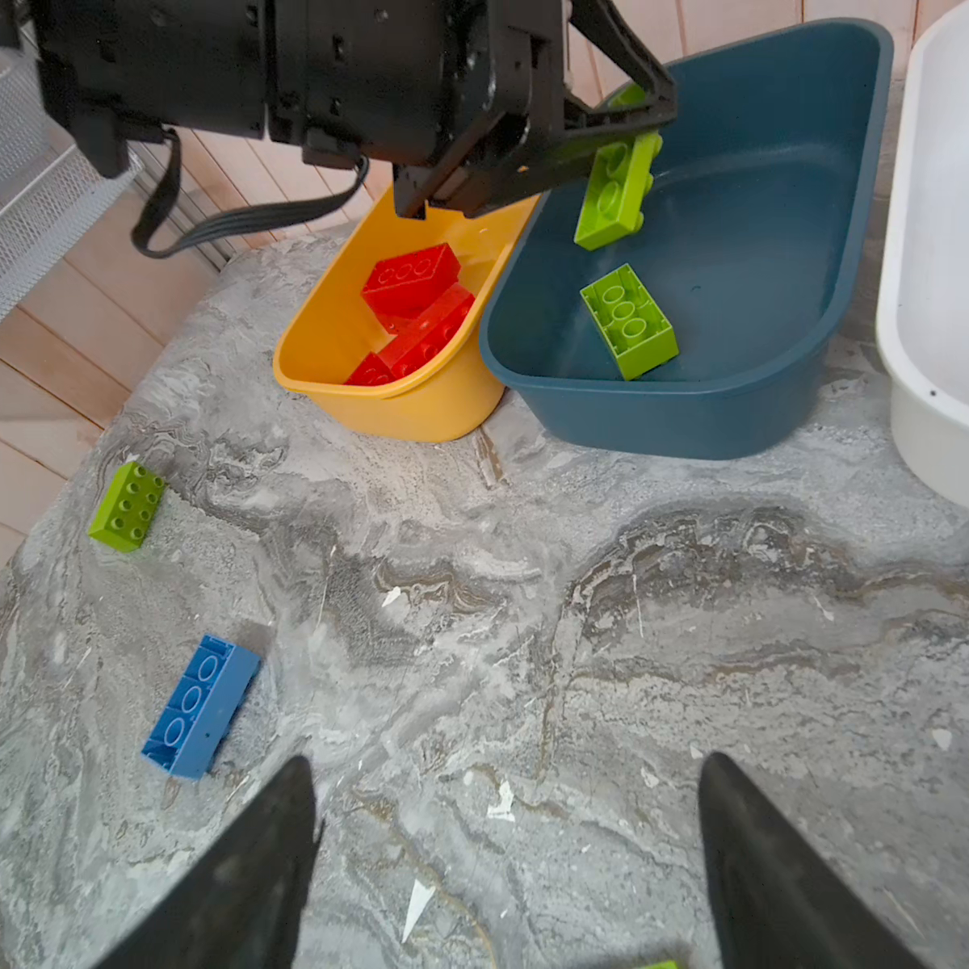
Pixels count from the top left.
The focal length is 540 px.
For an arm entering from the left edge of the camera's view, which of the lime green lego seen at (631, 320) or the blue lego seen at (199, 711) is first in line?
the blue lego
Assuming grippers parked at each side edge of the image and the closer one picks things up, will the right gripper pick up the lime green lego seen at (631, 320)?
yes
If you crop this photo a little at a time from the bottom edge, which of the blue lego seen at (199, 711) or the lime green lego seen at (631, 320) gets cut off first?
the blue lego
